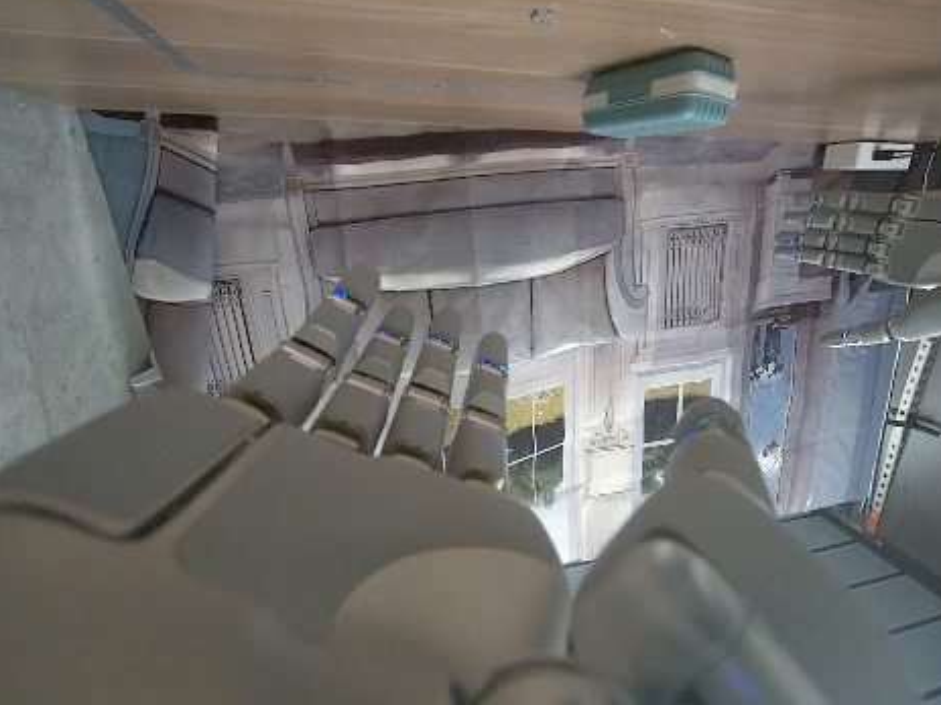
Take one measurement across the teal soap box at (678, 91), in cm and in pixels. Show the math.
True span ≈ 13.0 cm
Opposite edges: (581, 106), (734, 84)
Span in the image = √((734 - 581)² + (106 - 84)²) = 155 px
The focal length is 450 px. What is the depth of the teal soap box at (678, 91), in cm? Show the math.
Depth = focal length × true span / span in the image = 450 × 13.0 / 155 = 37.7 cm
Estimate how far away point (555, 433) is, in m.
0.944
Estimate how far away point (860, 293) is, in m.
1.119
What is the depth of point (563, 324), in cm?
89.1
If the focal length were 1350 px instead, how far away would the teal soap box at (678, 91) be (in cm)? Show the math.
Depth = focal length × true span / span in the image = 1350 × 13.0 / 155 = 113.2 cm
